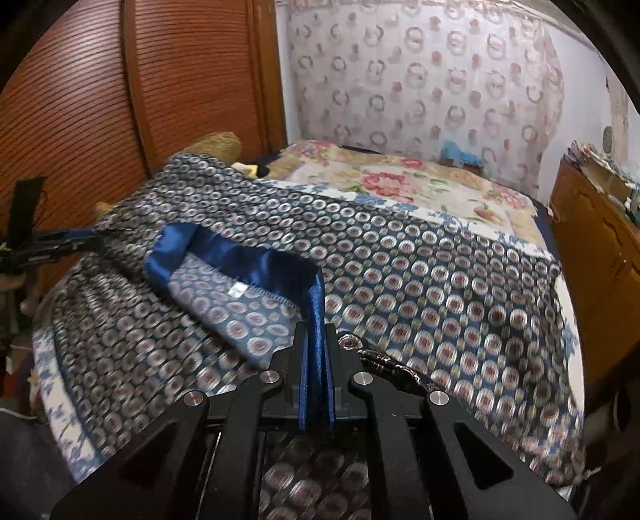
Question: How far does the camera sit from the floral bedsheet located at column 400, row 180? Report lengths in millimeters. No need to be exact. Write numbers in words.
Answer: One thousand forty-three millimetres

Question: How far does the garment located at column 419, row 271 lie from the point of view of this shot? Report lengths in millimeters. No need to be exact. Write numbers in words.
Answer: Two hundred seven millimetres

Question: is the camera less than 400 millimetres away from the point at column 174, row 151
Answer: No

